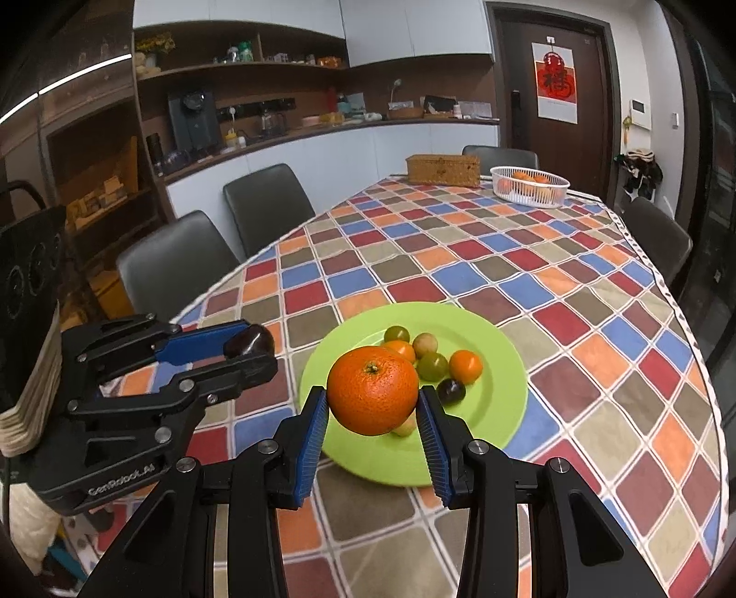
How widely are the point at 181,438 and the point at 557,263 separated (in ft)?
1.799

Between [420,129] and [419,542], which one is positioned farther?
[420,129]

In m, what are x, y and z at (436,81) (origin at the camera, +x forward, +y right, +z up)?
(1.543, 0.478, 1.766)

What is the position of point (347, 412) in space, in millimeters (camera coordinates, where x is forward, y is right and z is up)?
(107, -10, -37)

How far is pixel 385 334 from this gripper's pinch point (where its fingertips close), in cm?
17.7

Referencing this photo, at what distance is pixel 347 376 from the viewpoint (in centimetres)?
11.0

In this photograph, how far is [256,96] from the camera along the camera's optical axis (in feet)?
4.149

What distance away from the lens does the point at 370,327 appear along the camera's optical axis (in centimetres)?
33.1

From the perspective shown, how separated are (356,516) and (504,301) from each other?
0.321m

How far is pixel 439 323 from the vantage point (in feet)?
1.060

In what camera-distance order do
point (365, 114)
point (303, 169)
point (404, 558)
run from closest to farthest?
1. point (404, 558)
2. point (303, 169)
3. point (365, 114)

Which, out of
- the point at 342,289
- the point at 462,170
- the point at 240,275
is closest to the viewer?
the point at 342,289

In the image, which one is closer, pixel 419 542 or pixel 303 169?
pixel 419 542

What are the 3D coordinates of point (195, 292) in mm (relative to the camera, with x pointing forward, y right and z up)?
(765, -557, 77)

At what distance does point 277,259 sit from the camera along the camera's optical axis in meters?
0.561

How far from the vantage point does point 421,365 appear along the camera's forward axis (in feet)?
0.894

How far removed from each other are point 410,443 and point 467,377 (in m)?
0.081

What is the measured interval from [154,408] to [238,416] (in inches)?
8.07

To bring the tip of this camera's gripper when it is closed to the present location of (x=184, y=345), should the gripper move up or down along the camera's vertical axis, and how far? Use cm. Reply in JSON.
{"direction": "up", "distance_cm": 2.0}

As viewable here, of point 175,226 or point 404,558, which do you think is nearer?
point 404,558

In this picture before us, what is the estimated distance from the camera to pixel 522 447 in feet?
0.674

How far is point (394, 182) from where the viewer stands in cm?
98.3

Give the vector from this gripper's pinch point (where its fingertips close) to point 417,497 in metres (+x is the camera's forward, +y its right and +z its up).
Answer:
(0.060, 0.034, -0.105)

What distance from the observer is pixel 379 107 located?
6.080ft

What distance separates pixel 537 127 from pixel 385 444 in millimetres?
2442

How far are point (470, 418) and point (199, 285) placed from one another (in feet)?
2.809

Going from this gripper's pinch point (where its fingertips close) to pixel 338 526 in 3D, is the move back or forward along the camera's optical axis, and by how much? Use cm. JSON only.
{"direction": "forward", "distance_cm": 4.7}
